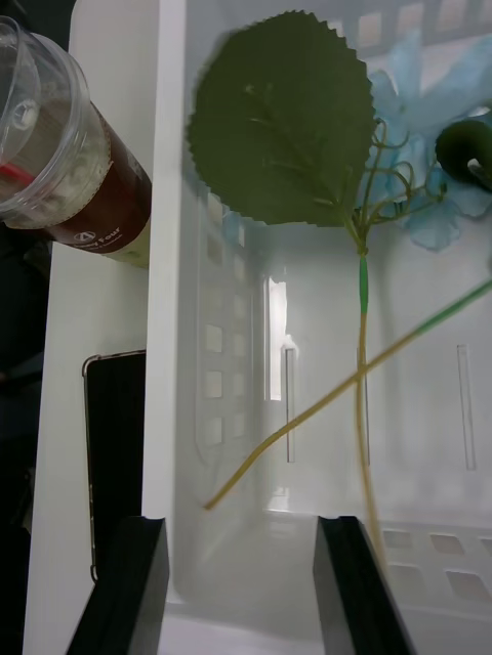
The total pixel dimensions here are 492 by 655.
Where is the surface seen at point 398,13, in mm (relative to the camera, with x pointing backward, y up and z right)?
(-259, 205, 100)

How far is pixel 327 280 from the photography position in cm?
27.5

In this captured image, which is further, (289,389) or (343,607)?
(289,389)

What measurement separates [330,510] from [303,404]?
67 mm

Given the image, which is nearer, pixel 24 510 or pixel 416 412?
pixel 416 412

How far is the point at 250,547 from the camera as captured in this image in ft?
0.715

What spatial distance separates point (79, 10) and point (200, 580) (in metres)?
0.490

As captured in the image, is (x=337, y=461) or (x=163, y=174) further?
(x=337, y=461)

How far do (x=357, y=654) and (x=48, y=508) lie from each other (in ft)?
1.019

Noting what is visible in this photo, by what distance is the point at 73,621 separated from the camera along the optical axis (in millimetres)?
297

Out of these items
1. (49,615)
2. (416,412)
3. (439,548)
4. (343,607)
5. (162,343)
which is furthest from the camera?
(49,615)

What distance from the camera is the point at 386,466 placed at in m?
0.247

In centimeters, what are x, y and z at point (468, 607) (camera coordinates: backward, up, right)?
(-16.2, -11.4, 9.2)

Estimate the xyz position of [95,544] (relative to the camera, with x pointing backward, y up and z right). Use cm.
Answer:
(-28.9, -15.8, -10.7)

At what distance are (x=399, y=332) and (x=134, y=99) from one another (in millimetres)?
297

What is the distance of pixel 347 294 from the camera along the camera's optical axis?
270 millimetres

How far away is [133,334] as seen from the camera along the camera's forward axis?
1.037 feet

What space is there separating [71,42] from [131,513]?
428 mm

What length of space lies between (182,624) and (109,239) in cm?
20.3

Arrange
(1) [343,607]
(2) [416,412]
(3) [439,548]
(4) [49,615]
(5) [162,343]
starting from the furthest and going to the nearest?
(4) [49,615]
(2) [416,412]
(3) [439,548]
(5) [162,343]
(1) [343,607]

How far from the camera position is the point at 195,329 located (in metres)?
0.202

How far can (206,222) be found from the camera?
22.2cm

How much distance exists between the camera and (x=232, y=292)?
9.94 inches
